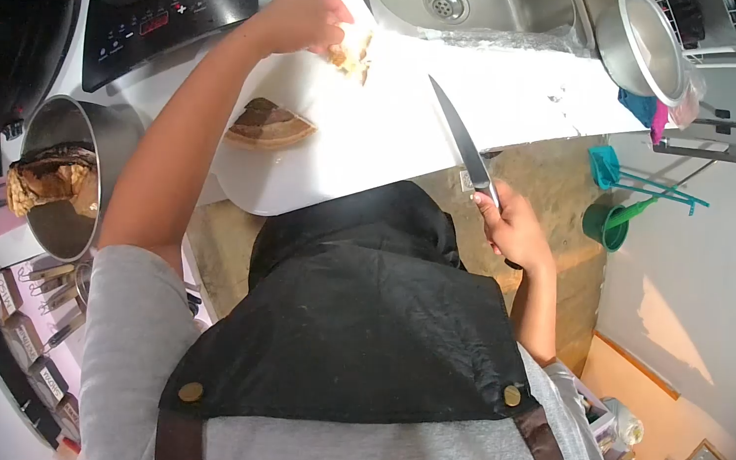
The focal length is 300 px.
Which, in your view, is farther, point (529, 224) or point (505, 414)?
point (529, 224)

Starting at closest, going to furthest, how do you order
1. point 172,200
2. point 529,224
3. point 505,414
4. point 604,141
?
1. point 505,414
2. point 172,200
3. point 529,224
4. point 604,141

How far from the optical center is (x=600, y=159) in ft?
4.177

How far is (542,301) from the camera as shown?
0.305 m

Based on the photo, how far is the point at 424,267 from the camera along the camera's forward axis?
0.856 feet

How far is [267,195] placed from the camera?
1.193 ft

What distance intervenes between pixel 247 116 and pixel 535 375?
35.6 centimetres

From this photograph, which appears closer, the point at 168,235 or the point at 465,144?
the point at 168,235

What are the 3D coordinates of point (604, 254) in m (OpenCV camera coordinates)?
(1.491, 0.177, 1.476)

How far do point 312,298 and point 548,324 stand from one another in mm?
283

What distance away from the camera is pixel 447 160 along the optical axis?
14.95 inches

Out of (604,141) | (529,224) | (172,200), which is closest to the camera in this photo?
(172,200)

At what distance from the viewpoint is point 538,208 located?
1471 mm

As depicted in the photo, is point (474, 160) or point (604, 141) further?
point (604, 141)

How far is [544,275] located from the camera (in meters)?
0.304

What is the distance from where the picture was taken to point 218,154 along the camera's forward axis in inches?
13.35

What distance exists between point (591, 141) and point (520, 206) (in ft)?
4.867

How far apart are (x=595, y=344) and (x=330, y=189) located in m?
2.314

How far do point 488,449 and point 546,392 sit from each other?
76 millimetres

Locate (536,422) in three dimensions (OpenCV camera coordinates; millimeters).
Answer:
(113, 132, 150)

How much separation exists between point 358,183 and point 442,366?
255 mm

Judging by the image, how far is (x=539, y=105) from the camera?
15.13 inches

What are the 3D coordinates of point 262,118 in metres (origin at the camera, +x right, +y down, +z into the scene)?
(-0.111, -0.116, 0.288)
